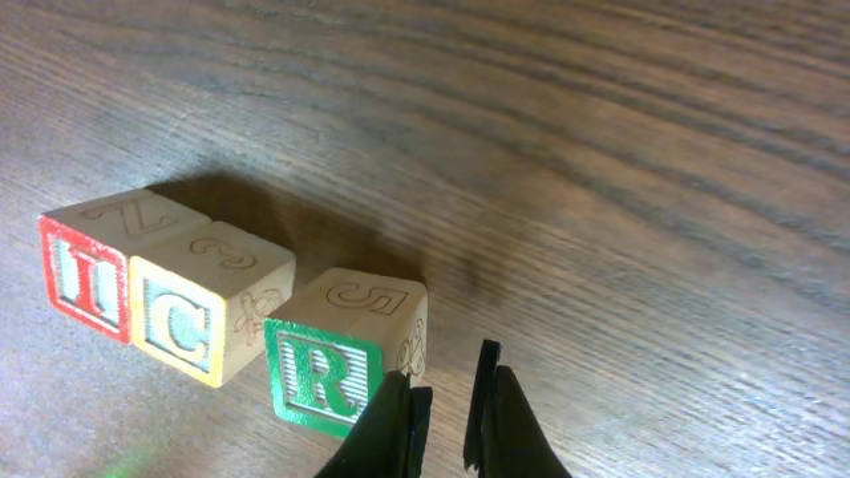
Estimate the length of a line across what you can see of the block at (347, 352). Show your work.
Real size ≈ 4.1 cm
Opposite edges: (266, 350), (426, 355)
Apparent size = sqrt((426 - 266)^2 + (355 - 350)^2) = 160 px
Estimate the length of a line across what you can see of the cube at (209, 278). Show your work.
Real size ≈ 4.1 cm
Opposite edges: (168, 363), (235, 227)
Apparent size = sqrt((235 - 168)^2 + (363 - 227)^2) = 152 px
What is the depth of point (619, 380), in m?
0.107
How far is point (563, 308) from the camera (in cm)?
10.6
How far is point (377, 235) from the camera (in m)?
0.115
